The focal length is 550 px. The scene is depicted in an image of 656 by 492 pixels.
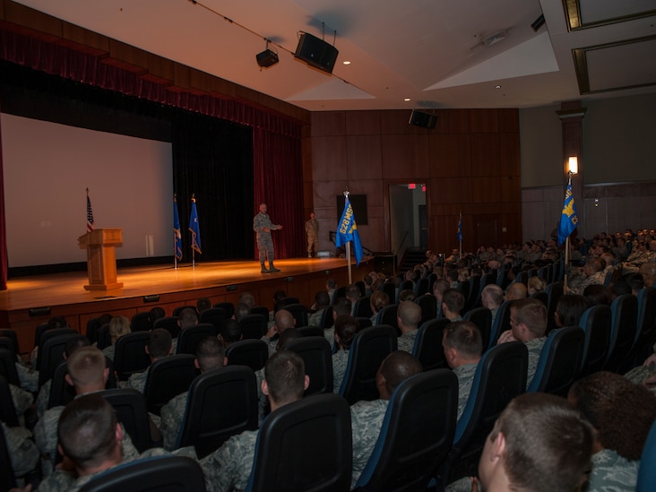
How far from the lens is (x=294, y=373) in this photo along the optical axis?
7.79 feet

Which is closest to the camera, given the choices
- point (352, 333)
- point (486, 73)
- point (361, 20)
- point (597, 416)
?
point (597, 416)

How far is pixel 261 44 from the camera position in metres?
11.6

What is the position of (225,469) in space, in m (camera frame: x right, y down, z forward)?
(-0.39, 0.85, 2.12)

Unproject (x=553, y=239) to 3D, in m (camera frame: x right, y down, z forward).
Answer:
(6.15, -0.17, 14.96)

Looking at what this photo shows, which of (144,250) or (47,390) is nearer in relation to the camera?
(47,390)

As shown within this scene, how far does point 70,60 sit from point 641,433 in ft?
35.2

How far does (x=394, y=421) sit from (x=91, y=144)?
42.6ft

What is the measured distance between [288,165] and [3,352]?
14.4 m

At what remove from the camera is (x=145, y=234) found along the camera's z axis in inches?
591

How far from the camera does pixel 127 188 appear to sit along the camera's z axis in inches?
564

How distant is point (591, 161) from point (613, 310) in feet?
50.9

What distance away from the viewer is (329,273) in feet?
41.9

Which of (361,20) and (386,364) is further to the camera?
(361,20)

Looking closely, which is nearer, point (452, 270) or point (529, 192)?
point (452, 270)

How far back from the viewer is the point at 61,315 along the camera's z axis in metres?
7.69

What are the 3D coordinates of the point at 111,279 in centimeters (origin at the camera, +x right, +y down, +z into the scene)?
(-355, 54, 919)

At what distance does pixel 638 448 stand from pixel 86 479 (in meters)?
1.69

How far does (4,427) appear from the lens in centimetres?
245

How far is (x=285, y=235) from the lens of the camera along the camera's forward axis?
17.7m

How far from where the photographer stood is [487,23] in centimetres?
1150

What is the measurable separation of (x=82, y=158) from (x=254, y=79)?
444cm

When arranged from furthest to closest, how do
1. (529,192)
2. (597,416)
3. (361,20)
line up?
(529,192), (361,20), (597,416)
